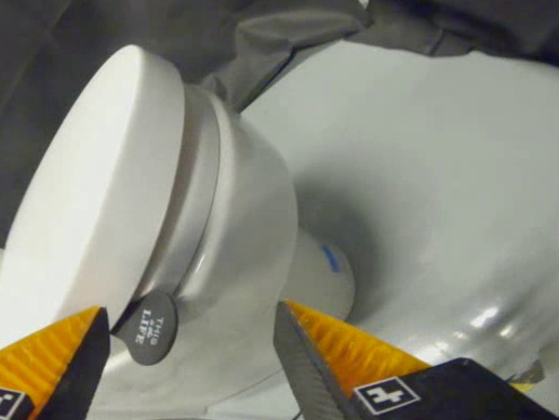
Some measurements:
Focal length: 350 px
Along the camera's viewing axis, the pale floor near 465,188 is 50.7 cm out.
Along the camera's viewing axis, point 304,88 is 88.2 cm out.
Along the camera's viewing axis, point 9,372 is 7.3 cm out.
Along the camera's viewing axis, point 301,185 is 75.0 cm out.
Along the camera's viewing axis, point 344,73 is 80.2 cm out.
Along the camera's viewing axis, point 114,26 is 72.9 cm out.
